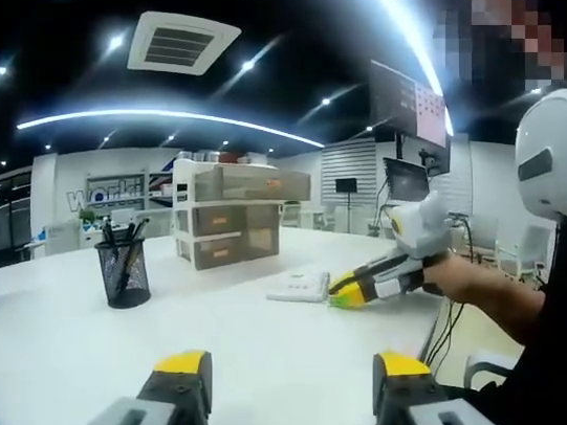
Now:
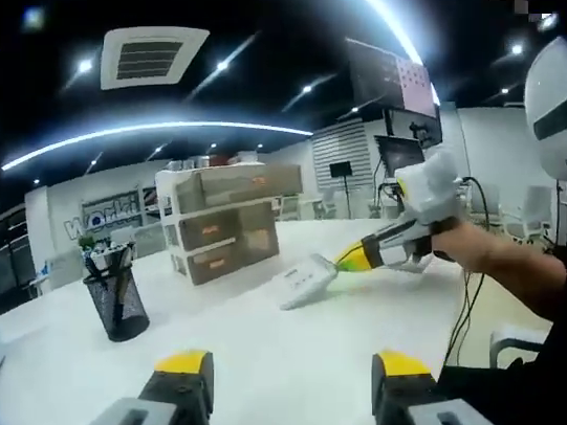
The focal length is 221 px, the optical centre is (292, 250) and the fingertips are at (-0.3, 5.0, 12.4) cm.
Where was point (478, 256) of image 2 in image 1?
[463, 286]
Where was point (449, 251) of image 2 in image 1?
[438, 282]
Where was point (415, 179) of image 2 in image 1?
[411, 217]
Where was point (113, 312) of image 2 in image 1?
[119, 280]
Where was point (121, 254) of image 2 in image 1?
[137, 227]
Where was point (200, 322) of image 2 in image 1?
[201, 305]
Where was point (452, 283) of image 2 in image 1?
[438, 301]
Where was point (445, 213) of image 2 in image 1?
[437, 248]
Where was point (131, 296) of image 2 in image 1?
[137, 269]
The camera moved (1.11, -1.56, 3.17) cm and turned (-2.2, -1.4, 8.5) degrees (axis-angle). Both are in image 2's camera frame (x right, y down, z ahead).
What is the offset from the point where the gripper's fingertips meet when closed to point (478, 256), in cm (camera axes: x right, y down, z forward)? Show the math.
Same point in image 1: (463, 286)
Lens distortion: too large to triangulate
Estimated depth ~ 19.7 cm
Right of the camera ~ 22.5 cm
Down from the camera ~ 0.8 cm
Offset = (right, down, depth) - fingertips = (22.5, 0.8, 19.7) - (-0.3, 5.0, 12.4) = (22.8, -4.2, 7.3) cm
Would closing now pinch that exact spot? no
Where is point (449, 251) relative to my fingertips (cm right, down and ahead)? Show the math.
Same point in image 1: (438, 282)
Lens distortion: too large to triangulate
Estimated depth ~ 22.0 cm
Right of the camera ~ 19.1 cm
Down from the camera ~ 0.2 cm
Offset = (right, down, depth) - fingertips = (19.1, 0.2, 22.0) - (-0.3, 5.0, 12.4) = (19.4, -4.8, 9.6) cm
Would closing now pinch that exact spot? no
